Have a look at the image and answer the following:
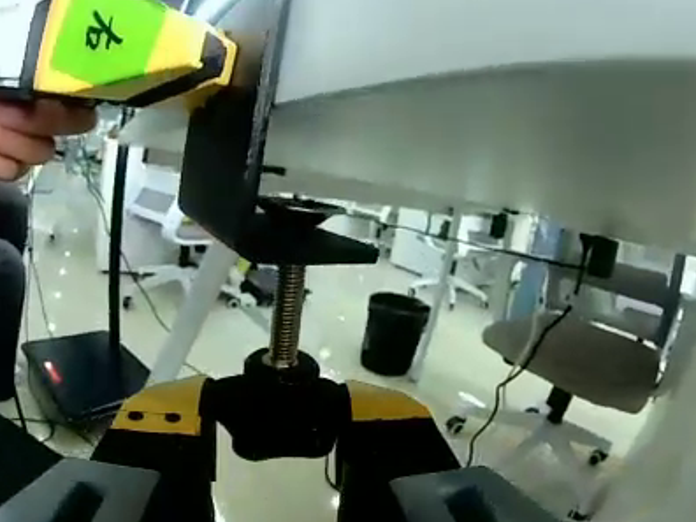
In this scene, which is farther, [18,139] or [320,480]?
[320,480]

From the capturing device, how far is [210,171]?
0.074m

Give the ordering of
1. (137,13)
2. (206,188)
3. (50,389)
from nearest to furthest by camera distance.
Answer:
(137,13)
(206,188)
(50,389)

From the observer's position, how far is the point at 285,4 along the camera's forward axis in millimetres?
53

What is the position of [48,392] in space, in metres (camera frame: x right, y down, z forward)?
(-0.758, 0.397, 0.708)

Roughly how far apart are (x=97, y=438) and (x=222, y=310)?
1.085 m

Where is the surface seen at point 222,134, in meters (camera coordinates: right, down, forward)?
(-0.025, -0.026, 0.069)

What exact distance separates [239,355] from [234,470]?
62.1 cm

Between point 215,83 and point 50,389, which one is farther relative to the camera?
point 50,389

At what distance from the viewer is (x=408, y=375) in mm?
1501

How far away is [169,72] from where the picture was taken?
0.192 feet

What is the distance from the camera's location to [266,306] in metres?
1.945

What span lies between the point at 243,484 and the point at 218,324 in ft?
3.115

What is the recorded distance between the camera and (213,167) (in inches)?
2.85

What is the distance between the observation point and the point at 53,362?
2.638 ft

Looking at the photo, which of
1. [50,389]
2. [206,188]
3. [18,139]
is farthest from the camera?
[50,389]

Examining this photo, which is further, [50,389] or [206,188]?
[50,389]

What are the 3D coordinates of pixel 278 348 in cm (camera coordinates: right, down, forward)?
(-1.7, 2.3, 9.5)

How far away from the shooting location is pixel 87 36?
0.055m

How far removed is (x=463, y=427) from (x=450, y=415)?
0.091 metres

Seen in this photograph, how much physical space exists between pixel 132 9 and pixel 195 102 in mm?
32

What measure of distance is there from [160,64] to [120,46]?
12 millimetres

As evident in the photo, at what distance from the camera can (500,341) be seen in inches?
34.42
